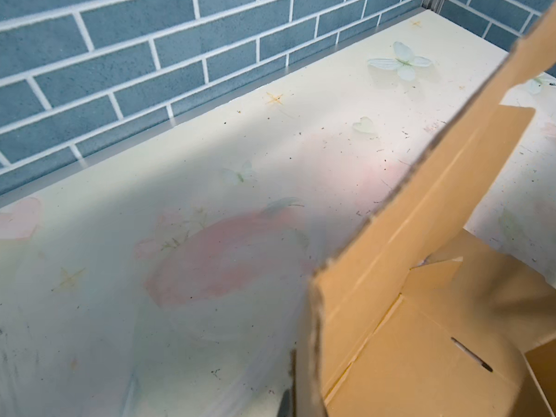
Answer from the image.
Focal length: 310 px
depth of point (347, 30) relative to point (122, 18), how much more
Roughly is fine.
It's 0.24 m farther away.

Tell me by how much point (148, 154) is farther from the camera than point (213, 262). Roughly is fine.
Roughly 0.08 m farther from the camera.

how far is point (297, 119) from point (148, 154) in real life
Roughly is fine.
About 0.20 m apart.

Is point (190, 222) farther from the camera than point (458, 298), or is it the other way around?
Point (190, 222), by depth.

